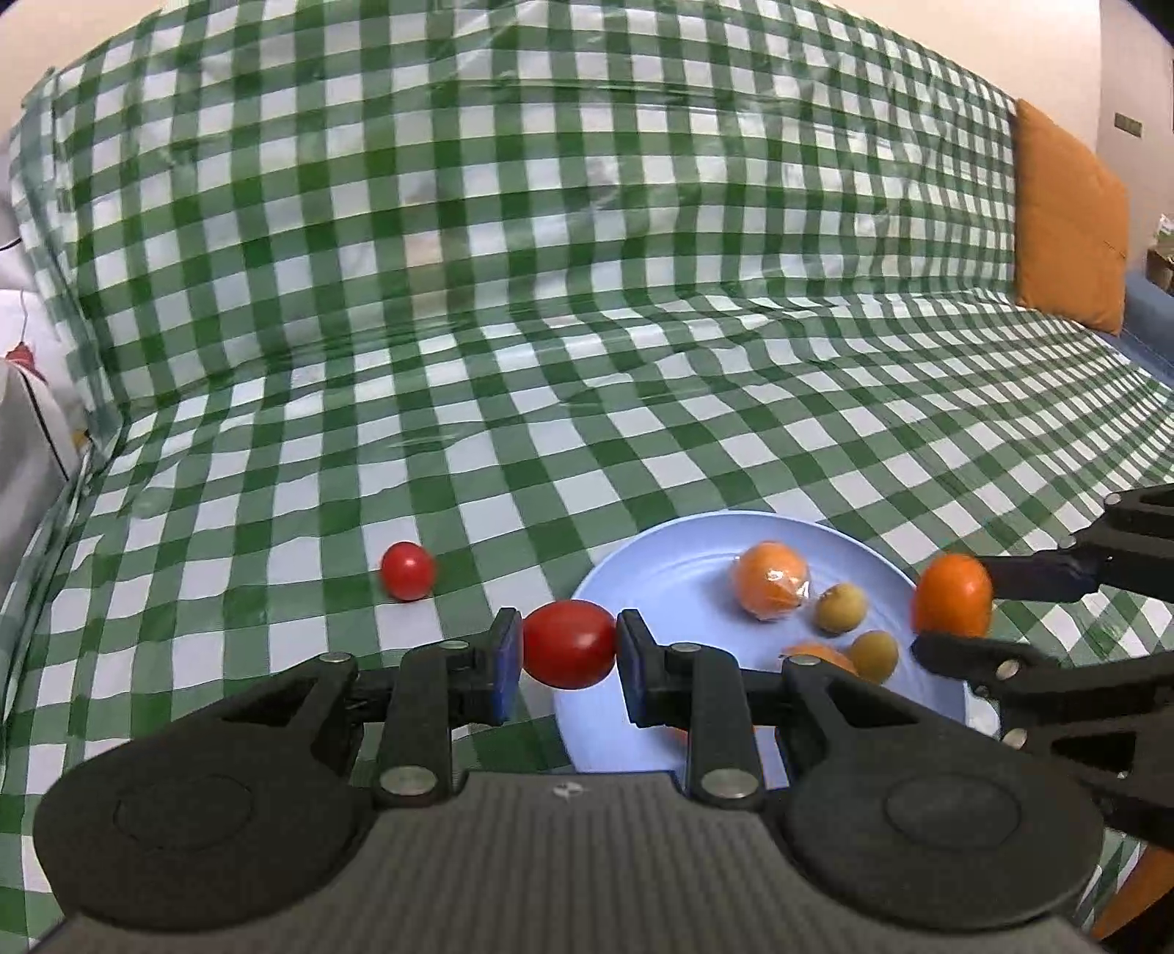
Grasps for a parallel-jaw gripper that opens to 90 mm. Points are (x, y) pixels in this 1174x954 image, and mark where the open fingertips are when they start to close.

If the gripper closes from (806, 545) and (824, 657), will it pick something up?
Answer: No

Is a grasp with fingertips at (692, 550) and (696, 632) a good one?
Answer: No

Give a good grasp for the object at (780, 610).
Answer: [[696, 586], [826, 590]]

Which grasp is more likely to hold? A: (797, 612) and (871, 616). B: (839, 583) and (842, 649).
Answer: B

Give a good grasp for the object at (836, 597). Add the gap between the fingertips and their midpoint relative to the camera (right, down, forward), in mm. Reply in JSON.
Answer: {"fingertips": [[812, 572], [862, 660]], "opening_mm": 59, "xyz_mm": [138, 66, 256]}

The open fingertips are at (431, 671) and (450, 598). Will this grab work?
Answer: No

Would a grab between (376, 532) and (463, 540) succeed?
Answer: No

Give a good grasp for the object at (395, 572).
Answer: [[360, 577], [461, 572]]

